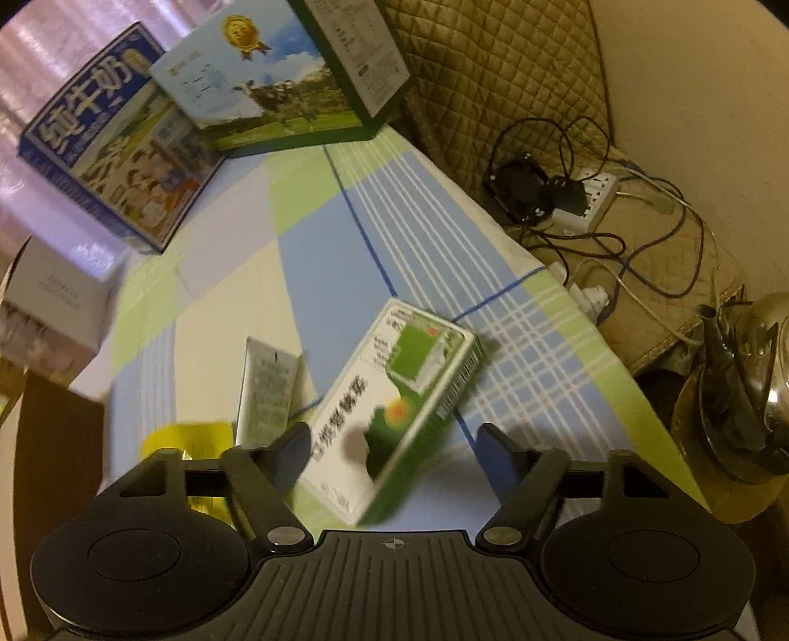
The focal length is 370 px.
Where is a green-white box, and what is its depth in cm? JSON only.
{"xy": [382, 414], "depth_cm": 18.1}
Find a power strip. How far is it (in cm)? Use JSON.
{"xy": [601, 188], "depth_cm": 53.8}
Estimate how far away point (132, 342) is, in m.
0.37
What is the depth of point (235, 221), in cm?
36.8
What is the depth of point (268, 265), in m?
0.31
